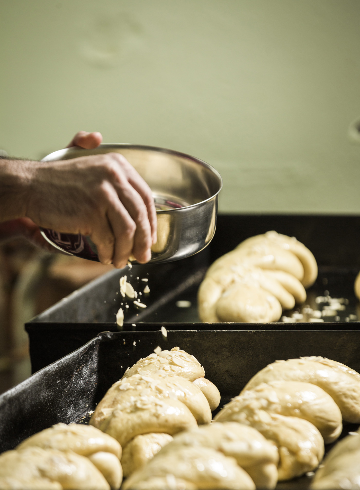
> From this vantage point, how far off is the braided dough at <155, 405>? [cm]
approximately 67.9 centimetres
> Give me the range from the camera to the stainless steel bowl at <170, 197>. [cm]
approximately 87.4 centimetres
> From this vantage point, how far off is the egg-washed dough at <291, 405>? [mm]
approximately 679 millimetres
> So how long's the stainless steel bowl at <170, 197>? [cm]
approximately 20.9 centimetres
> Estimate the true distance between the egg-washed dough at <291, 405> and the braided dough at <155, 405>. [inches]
approximately 5.2 inches
